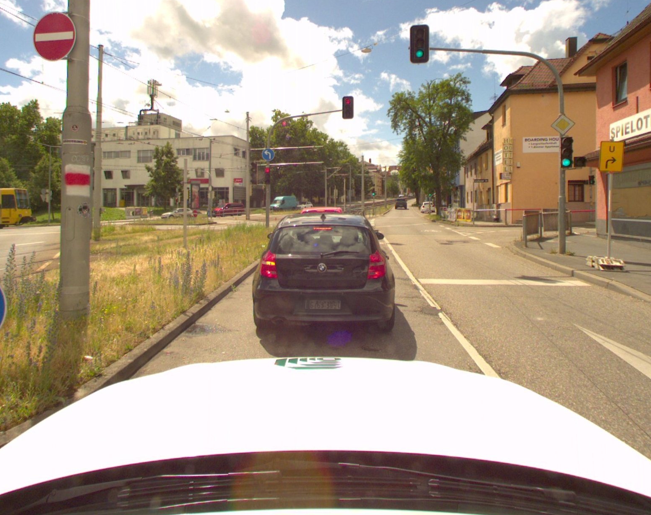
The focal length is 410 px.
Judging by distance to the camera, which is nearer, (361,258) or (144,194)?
(361,258)

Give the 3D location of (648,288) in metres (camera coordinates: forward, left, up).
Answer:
(7.10, -5.21, -0.45)

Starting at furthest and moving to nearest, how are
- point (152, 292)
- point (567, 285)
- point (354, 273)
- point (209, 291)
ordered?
point (567, 285), point (209, 291), point (152, 292), point (354, 273)

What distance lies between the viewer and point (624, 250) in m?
12.2

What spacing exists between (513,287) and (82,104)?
746cm

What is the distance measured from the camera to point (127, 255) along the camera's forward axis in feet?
36.8

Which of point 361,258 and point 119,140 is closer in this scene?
point 361,258

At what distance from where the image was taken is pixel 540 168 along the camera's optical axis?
2625 cm

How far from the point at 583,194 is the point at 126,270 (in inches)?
1073

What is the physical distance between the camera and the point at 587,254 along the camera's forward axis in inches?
453

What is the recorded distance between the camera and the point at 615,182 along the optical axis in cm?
1458

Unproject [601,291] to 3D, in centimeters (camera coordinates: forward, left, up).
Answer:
(744, -468, -52)

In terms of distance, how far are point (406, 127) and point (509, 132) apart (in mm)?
13268

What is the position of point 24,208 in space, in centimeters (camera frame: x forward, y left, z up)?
(3337, 2597, 413)

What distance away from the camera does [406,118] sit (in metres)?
37.9

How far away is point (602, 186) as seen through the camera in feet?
50.3

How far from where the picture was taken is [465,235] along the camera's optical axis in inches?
770

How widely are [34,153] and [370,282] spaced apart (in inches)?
3069

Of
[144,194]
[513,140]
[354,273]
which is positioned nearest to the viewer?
[354,273]

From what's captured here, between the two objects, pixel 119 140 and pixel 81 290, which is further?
pixel 119 140

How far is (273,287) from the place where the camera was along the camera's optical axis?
4718 mm

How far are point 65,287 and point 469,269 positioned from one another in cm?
801

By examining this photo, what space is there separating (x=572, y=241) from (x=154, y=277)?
13.6 meters
